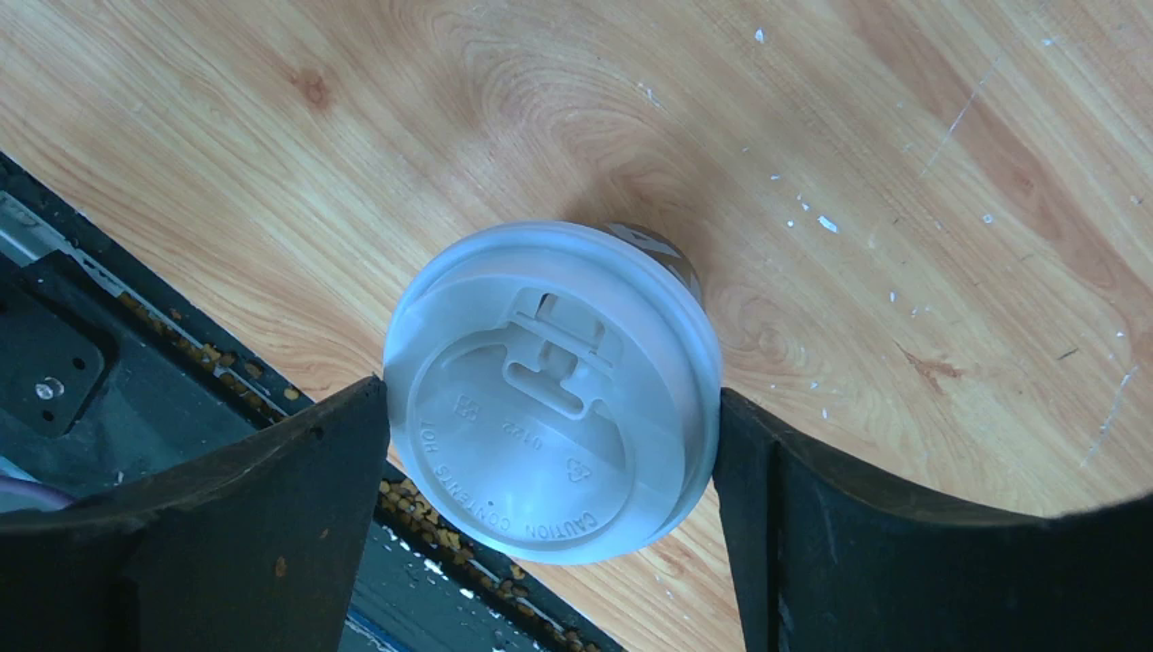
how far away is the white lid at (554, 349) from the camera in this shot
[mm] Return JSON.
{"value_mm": 132}
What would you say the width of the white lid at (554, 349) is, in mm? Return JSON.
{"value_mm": 78}
